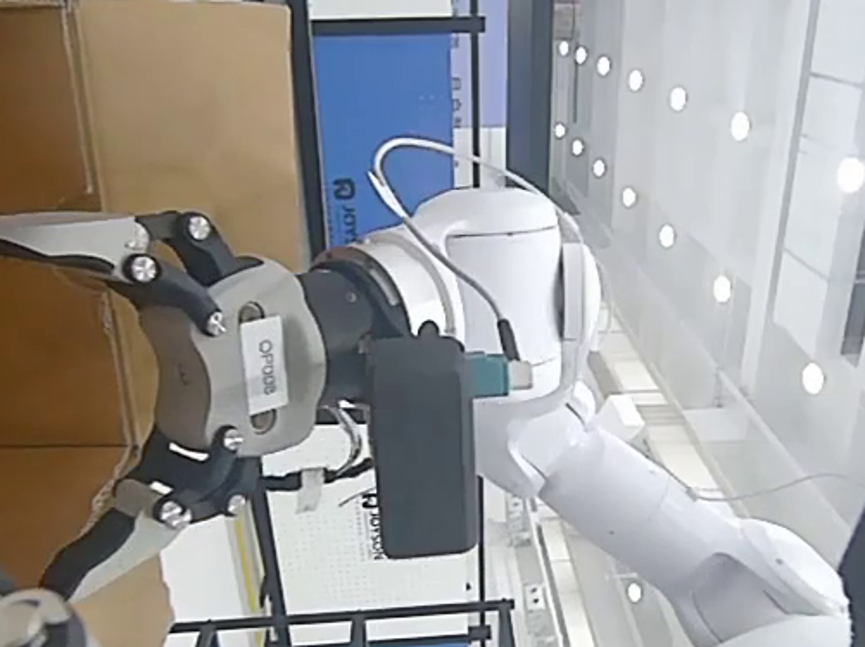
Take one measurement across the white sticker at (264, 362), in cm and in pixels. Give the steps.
Physical size ~ 3.5 cm
Edges: (259, 318), (270, 409)
Size in the image = sqrt((270 - 259)**2 + (409 - 318)**2) = 92 px
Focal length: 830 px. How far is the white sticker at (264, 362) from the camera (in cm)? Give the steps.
Distance from the camera = focal length * physical size / size in the image = 830 * 3.5 / 92 = 31.6 cm
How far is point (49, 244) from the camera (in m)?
0.244
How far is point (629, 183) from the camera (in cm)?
695.7
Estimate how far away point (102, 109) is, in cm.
37.1
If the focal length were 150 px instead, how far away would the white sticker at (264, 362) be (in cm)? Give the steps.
Distance from the camera = focal length * physical size / size in the image = 150 * 3.5 / 92 = 5.7 cm
